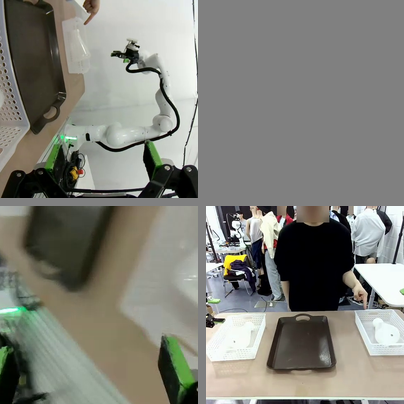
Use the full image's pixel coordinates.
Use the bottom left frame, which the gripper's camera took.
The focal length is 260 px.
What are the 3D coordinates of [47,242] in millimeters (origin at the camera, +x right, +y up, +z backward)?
(-128, 156, -614)

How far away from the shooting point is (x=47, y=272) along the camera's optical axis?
24.05 inches

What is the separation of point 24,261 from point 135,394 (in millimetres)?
483

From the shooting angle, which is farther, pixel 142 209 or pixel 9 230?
pixel 9 230

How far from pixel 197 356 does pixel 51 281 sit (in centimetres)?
39.2

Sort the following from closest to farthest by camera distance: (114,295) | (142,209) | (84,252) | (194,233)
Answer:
(194,233) → (142,209) → (114,295) → (84,252)

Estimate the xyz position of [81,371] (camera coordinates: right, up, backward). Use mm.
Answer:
(-51, -208, -775)

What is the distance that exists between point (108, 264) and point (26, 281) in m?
0.326

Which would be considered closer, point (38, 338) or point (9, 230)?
point (9, 230)

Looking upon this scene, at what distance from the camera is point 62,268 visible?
0.570 metres

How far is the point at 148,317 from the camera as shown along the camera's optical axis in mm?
412

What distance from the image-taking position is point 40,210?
63.1cm

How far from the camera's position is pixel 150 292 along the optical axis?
40.6cm

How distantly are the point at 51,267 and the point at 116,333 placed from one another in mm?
247

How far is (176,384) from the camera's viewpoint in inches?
4.42

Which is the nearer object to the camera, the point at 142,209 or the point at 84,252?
the point at 142,209

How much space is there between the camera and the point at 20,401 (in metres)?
0.810

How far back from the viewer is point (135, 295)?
0.429m

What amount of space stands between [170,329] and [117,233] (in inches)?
7.74

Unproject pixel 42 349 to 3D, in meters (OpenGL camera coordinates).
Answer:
(-0.212, -0.168, -0.932)

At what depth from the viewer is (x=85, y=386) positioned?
767 millimetres

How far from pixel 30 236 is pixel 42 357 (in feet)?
1.541

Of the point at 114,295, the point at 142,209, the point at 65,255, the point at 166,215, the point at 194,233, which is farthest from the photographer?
the point at 65,255
